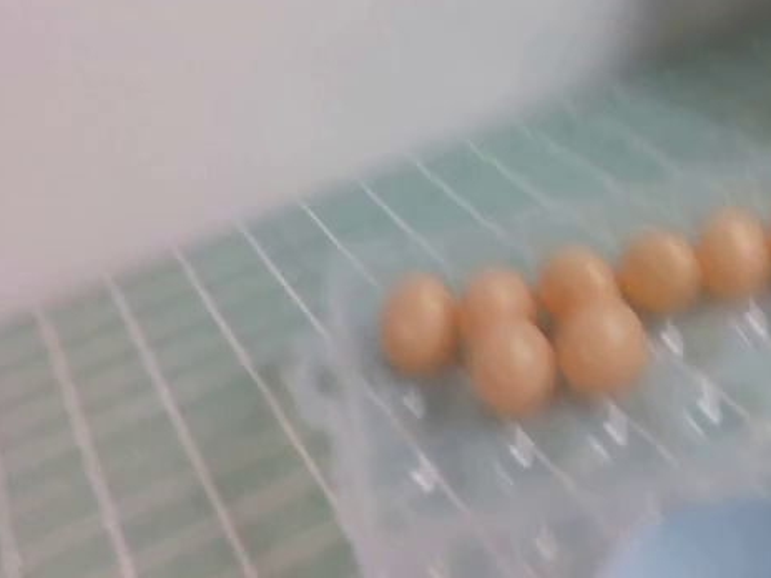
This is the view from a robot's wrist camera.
Input: How wide should I open the fingers to get around one of the eggs? (Unit: m) Answer in JSON.
Output: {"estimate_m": 0.049}
Input: What's the depth to the eggs? (Unit: m) Answer in JSON.
Output: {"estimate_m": 0.507}
